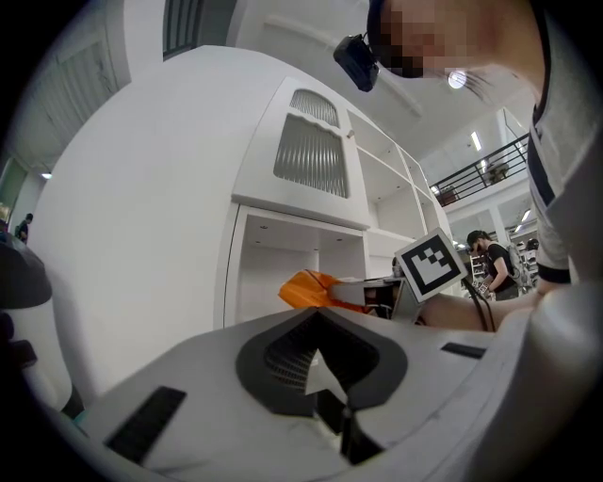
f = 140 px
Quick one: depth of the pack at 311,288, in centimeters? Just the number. 24.3
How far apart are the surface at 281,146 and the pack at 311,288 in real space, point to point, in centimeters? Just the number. 28.6
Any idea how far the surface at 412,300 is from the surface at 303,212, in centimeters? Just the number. 21.9
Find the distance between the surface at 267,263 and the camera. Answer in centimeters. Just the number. 42.9
